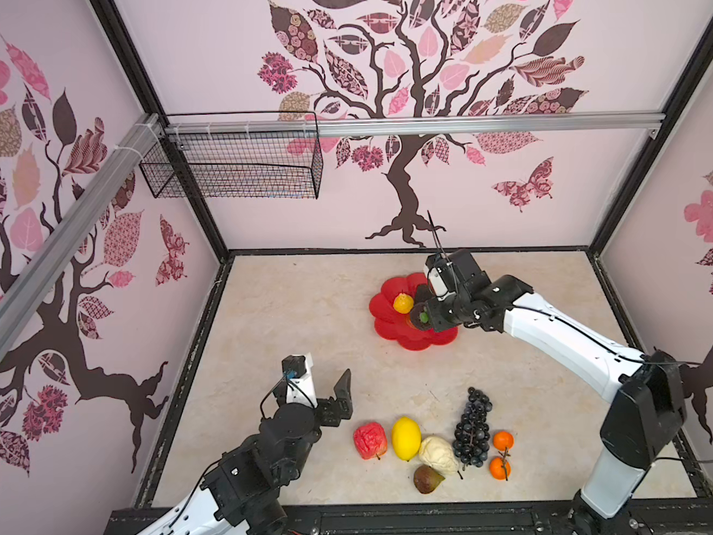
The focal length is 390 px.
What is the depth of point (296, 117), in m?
0.949
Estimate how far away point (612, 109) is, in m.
0.955
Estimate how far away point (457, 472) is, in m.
0.820
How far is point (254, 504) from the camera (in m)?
0.535
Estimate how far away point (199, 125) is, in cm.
92.7
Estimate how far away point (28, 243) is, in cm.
60.9
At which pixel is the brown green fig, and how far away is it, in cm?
(426, 479), 77.3 cm
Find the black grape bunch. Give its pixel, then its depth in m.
(471, 436), 0.841 m
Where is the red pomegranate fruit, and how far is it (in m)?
(371, 440), 0.807 m
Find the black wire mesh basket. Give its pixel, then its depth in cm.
(228, 153), 95.2 cm
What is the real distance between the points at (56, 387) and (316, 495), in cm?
50.2
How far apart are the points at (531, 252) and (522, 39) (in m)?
0.603
